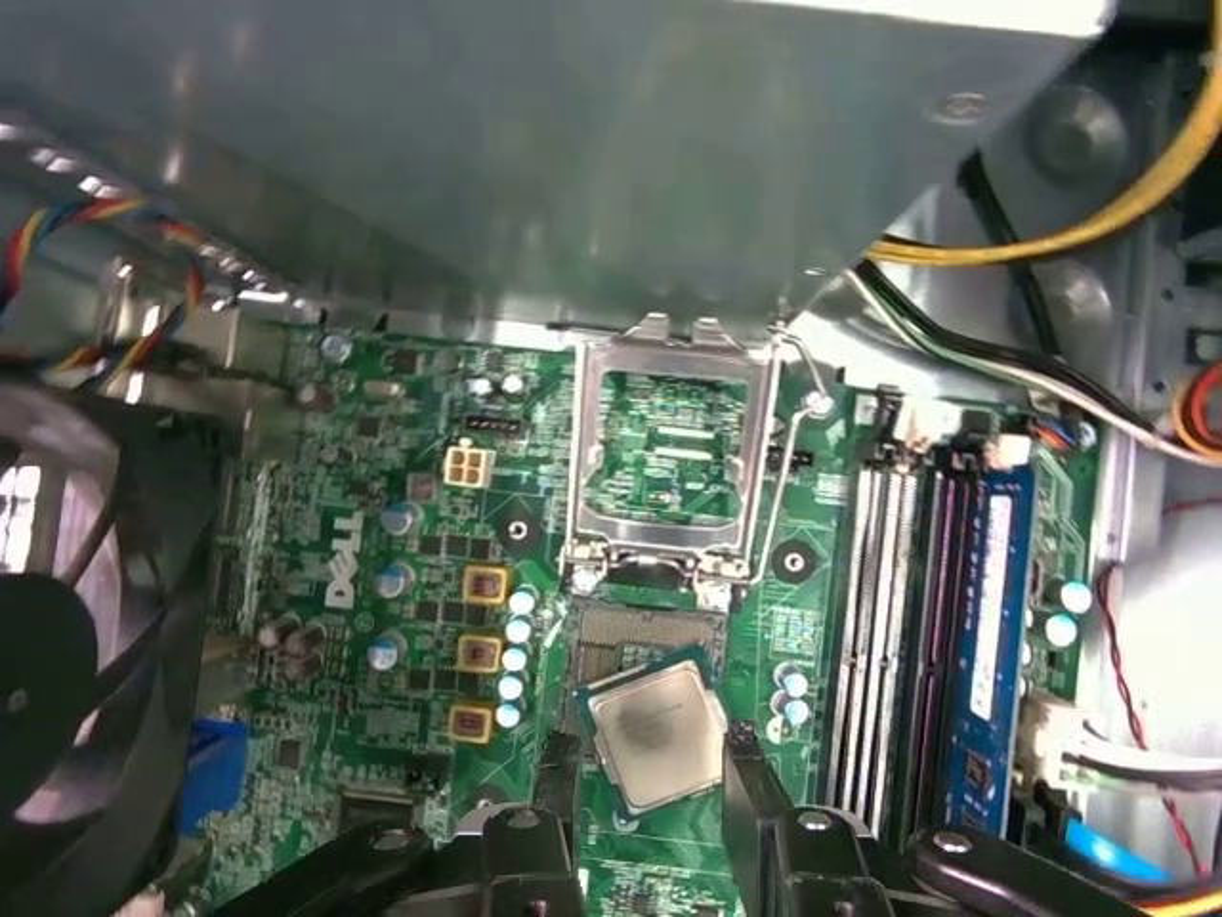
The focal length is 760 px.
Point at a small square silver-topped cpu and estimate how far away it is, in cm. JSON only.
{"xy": [655, 725], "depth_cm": 19.7}
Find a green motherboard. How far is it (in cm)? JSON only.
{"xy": [365, 478], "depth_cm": 20.7}
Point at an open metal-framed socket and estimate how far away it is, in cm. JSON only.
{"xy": [636, 629], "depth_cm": 20.3}
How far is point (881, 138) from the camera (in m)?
0.087
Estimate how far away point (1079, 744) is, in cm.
17.7
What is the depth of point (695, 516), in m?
0.206
